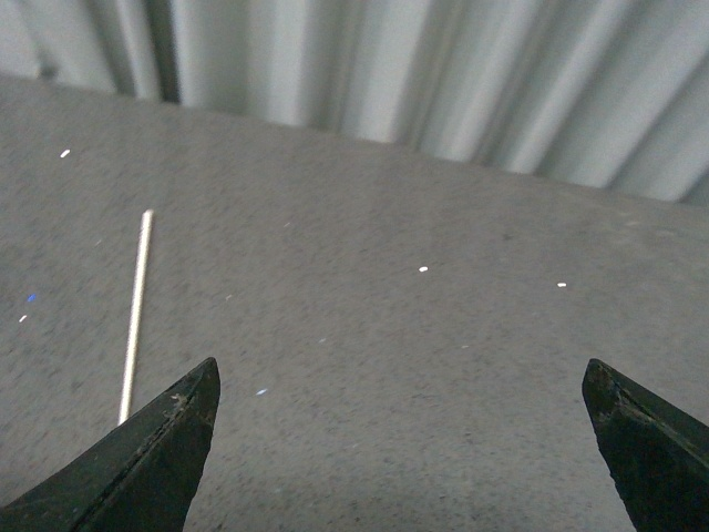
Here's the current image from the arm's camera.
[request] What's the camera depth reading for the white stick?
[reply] Around 43.2 cm
